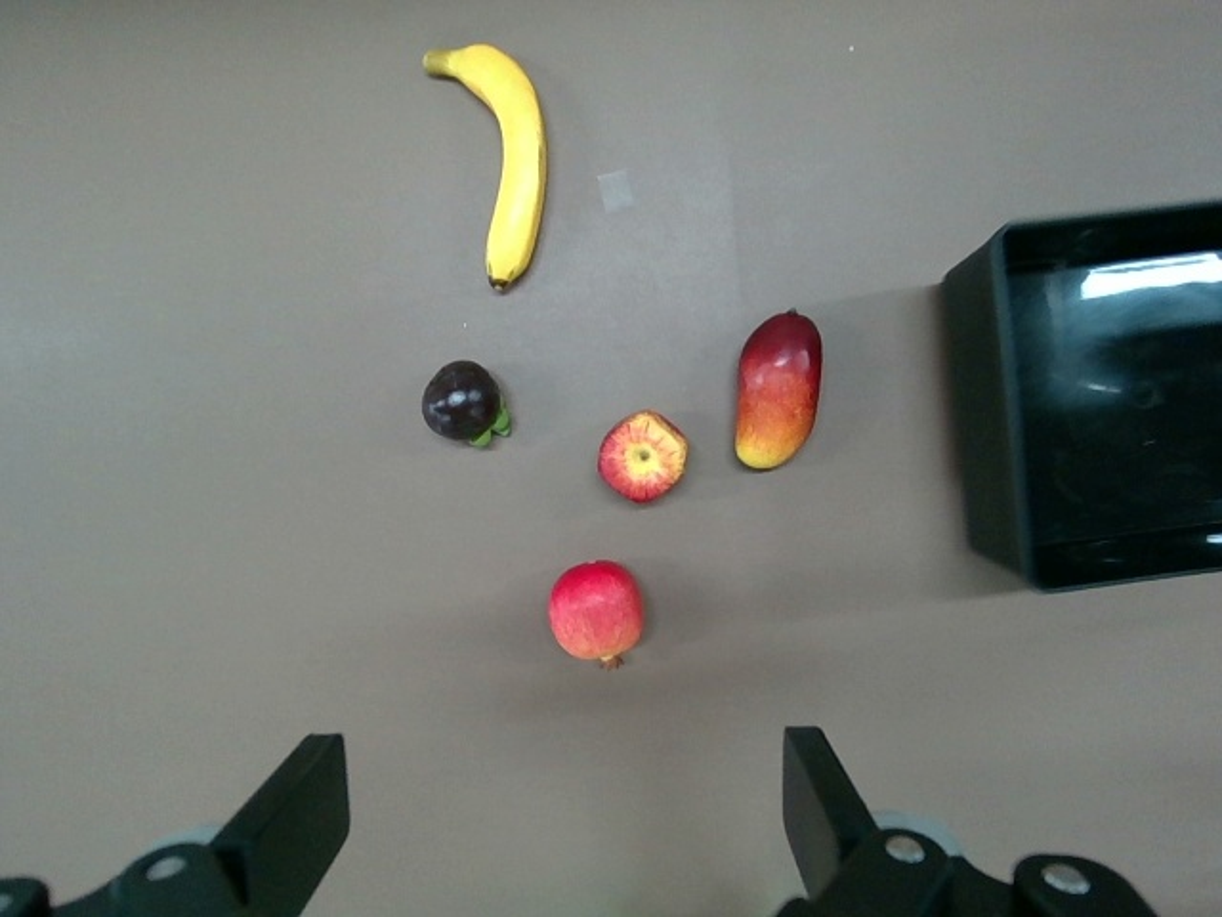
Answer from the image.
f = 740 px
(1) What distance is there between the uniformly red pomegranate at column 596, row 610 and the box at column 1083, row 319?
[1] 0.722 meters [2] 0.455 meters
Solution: 2
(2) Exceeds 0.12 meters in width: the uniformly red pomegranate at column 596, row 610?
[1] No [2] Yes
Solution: 1
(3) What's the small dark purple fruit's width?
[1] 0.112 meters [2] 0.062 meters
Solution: 2
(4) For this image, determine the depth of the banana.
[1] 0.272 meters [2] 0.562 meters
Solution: 2
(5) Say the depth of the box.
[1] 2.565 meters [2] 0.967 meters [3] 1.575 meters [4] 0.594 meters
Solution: 4
